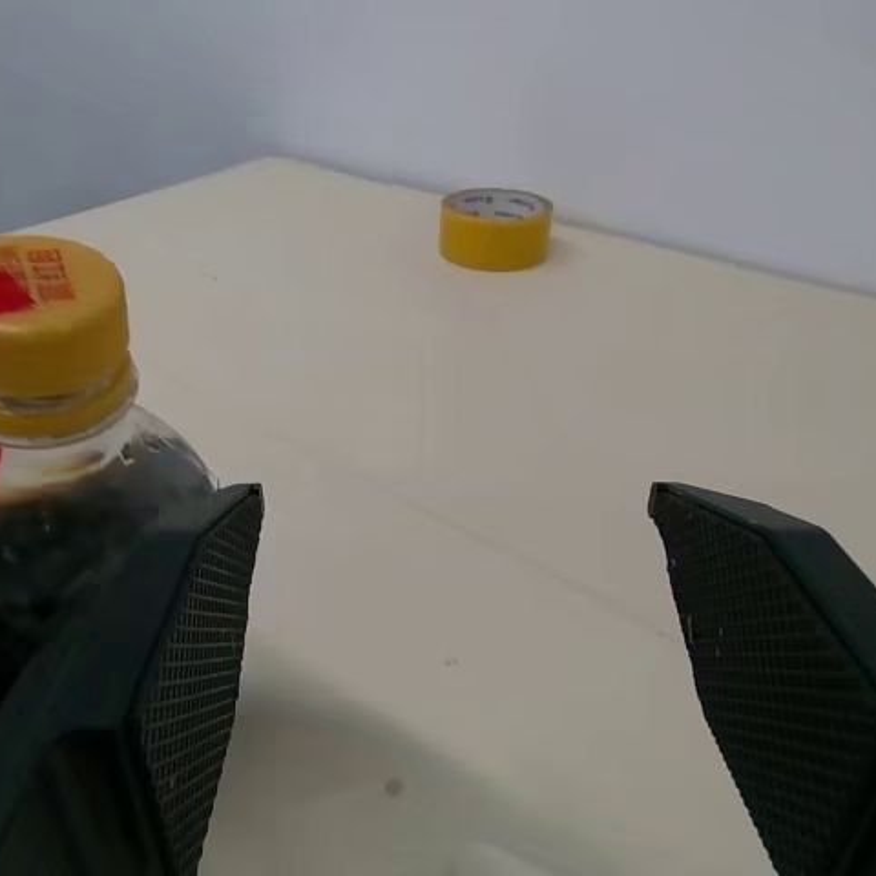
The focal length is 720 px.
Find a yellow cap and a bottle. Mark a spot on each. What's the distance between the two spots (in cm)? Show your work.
Yellow cap: pixel (30, 320), depth ≈ 12.0 cm
Bottle: pixel (53, 473), depth ≈ 13.9 cm
Gap across the image ≈ 2.7 cm
Depth gap = 13.9 - 12.0 = 1.9 cm
Total distance = √(gap across the image² + depth gap²) = √(2.7² + 1.9²) = 3.3 cm
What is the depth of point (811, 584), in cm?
7.0
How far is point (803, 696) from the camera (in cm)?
6.8
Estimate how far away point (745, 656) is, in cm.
7.8
